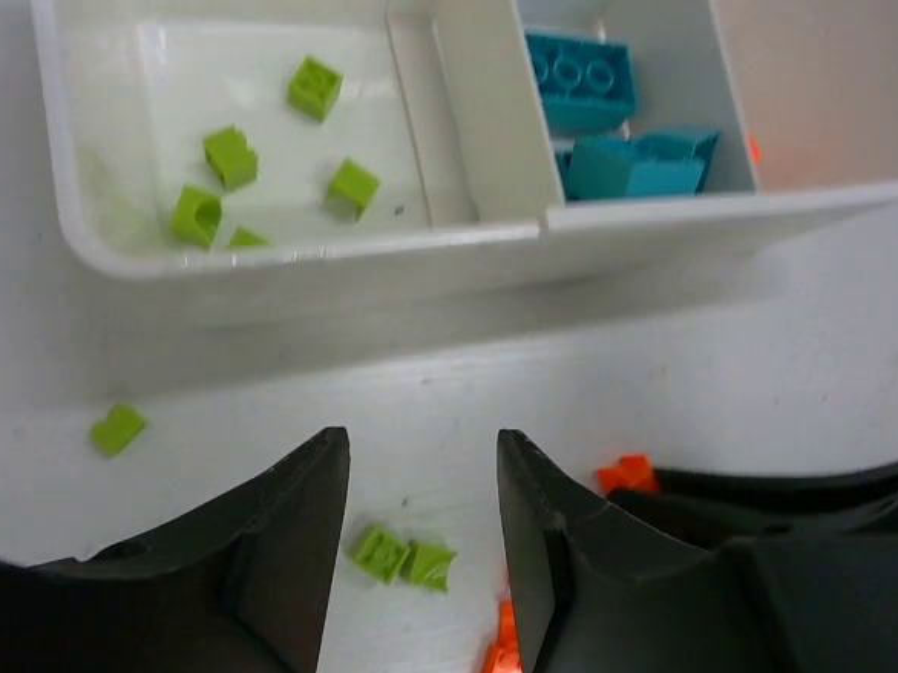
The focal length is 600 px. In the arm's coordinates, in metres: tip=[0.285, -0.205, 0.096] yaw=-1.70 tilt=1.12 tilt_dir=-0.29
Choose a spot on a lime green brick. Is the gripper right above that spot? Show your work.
Lime green brick: at (196, 215)
Where the gripper would land: (368, 463)
Offset right in the image ~ -0.066 m
Offset up in the image ~ 0.084 m
Image right, in the arm's axes = (cos(yaw), sin(yaw)) = (cos(-1.70), sin(-1.70)) = (-0.129, -0.992)
Image up, in the arm's axes = (-sin(yaw), cos(yaw)) = (0.992, -0.129)
Move = offset right * image right + offset up * image up = -0.066 * (-0.129, -0.992) + 0.084 * (0.992, -0.129) = (0.092, 0.055) m
Goal = tip + move = (0.285, -0.205) + (0.092, 0.055) = (0.377, -0.150) m
Length of the move = sqrt(0.092**2 + 0.055**2) = 0.107 m
Lined up (within 0.02 m)? 0.107 >= 0.02, so no
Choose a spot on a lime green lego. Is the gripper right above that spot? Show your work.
Lime green lego: at (316, 85)
Where the gripper would land: (368, 463)
Offset right in the image ~ -0.028 m
Offset up in the image ~ 0.145 m
Image right, in the arm's axes = (cos(yaw), sin(yaw)) = (cos(-1.70), sin(-1.70)) = (-0.129, -0.992)
Image up, in the arm's axes = (-sin(yaw), cos(yaw)) = (0.992, -0.129)
Move = offset right * image right + offset up * image up = -0.028 * (-0.129, -0.992) + 0.145 * (0.992, -0.129) = (0.147, 0.009) m
Goal = tip + move = (0.285, -0.205) + (0.147, 0.009) = (0.432, -0.196) m
Length of the move = sqrt(0.147**2 + 0.009**2) = 0.147 m
Lined up (within 0.02 m)? 0.147 >= 0.02, so no
